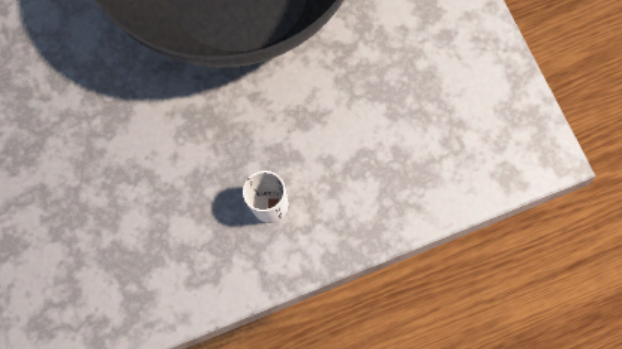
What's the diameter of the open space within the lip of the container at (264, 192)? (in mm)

33

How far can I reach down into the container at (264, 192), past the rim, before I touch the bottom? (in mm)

42

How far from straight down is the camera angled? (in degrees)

19

